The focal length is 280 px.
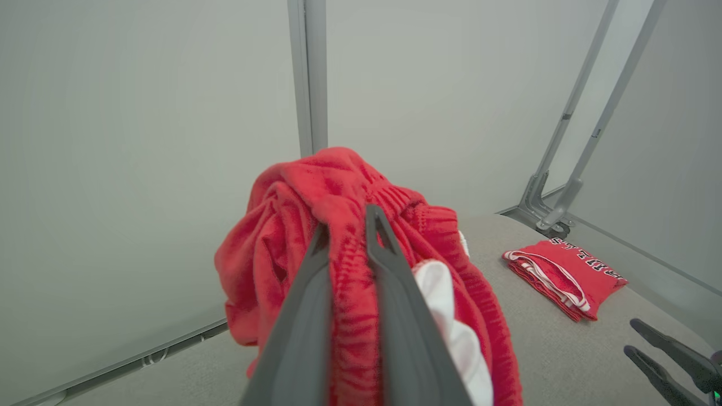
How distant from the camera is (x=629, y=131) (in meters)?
0.943

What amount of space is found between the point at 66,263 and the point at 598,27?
1609 mm

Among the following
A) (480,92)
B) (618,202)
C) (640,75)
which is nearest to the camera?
(480,92)

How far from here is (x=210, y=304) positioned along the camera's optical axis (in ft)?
2.266

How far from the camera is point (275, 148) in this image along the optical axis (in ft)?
1.893

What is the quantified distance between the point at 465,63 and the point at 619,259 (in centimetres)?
99.7

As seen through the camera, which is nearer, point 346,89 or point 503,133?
point 346,89

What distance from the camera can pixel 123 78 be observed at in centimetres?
40.0

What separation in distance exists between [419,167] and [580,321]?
52.0 cm

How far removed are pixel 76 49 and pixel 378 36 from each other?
1.635 ft

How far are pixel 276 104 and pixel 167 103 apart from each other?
0.181 metres

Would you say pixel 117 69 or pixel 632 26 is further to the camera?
pixel 632 26

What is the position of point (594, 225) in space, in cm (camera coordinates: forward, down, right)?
(112.0, 12.4, 98.7)

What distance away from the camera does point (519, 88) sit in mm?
872

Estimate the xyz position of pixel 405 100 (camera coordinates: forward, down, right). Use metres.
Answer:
(0.685, -0.238, 0.116)

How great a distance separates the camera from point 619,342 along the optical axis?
1.400 feet

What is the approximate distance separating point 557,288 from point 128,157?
0.779 m

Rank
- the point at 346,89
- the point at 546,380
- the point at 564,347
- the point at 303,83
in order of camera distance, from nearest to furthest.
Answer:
1. the point at 546,380
2. the point at 564,347
3. the point at 303,83
4. the point at 346,89

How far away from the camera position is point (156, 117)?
1.461ft

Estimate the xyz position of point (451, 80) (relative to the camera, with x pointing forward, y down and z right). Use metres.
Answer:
(0.723, -0.306, 0.245)

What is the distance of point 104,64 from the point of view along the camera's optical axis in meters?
0.381

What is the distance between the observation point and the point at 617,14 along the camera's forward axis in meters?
0.870

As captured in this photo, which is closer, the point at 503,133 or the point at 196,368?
the point at 196,368
